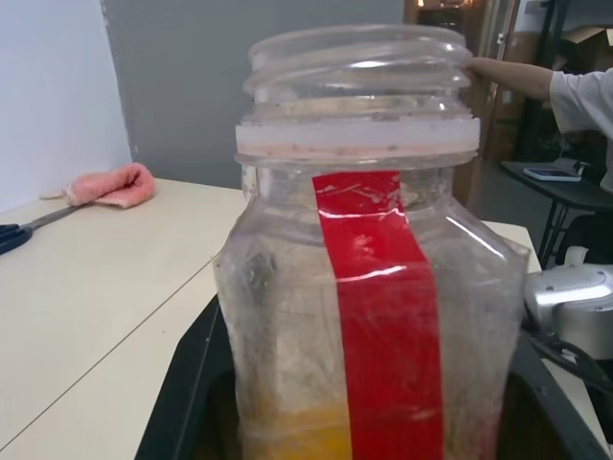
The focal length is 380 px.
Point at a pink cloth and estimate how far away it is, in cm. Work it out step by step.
Position in the image: (128, 186)
Edges: (67, 200), (153, 180)
Apparent size = √((153 − 67)² + (200 − 180)²) = 88 px
Physical size ≈ 13.4 cm
Depth = focal length × physical size / apparent size = 380 × 13.4 / 88 = 57.9 cm
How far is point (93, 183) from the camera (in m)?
0.598
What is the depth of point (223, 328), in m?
0.069
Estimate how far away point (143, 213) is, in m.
0.581
